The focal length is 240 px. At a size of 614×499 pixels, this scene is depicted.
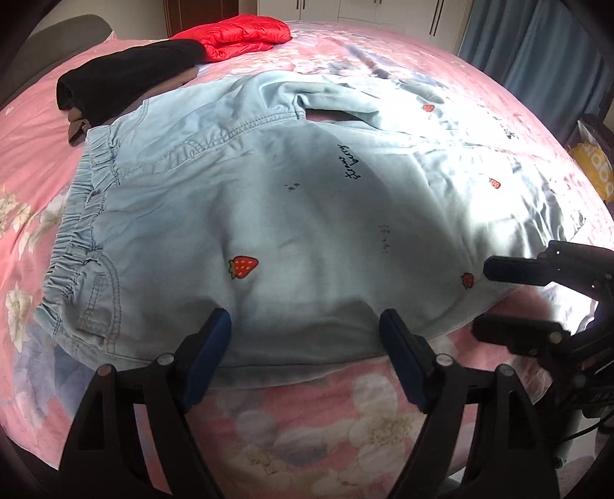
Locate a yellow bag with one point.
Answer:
[593,165]

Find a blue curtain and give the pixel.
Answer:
(538, 53)

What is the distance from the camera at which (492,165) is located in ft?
0.68

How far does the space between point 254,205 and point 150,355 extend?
11.3 cm

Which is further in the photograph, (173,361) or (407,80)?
(407,80)

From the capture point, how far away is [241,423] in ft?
0.28

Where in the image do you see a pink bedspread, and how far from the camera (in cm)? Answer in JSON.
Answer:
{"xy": [299, 422], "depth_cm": 8.8}

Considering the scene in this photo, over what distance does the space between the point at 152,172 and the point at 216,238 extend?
10.4 centimetres

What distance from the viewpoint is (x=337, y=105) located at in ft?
0.59

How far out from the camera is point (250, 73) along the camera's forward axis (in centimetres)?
28.7

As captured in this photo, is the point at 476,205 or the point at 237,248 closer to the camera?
the point at 237,248

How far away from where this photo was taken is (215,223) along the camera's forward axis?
14.2 centimetres

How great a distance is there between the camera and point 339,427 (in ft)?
0.29

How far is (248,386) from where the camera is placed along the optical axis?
0.316 ft

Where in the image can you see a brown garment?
(77,128)

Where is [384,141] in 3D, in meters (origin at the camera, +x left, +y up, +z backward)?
(-0.071, 0.101, -0.193)

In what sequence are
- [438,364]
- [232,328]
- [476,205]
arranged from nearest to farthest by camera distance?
1. [438,364]
2. [232,328]
3. [476,205]

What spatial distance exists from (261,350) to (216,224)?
82mm

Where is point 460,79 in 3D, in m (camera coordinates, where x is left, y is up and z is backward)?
(-0.429, 0.479, -0.420)

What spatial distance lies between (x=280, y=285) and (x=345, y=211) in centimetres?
6.6

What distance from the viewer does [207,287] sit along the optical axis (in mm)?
121
